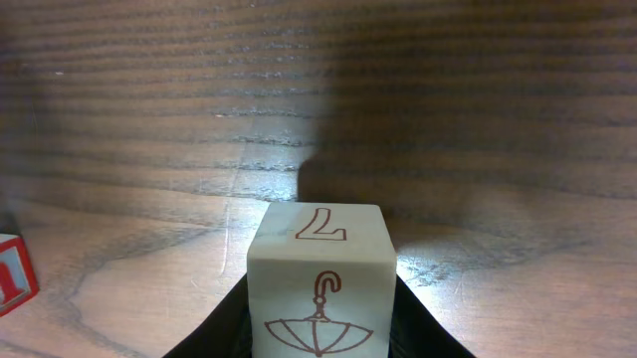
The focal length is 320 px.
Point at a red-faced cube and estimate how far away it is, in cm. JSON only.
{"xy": [18, 284], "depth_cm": 13.3}
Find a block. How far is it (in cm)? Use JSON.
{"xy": [321, 254], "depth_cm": 6.9}
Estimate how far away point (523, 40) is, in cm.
8.1
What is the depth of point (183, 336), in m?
0.133
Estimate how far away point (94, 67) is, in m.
0.105
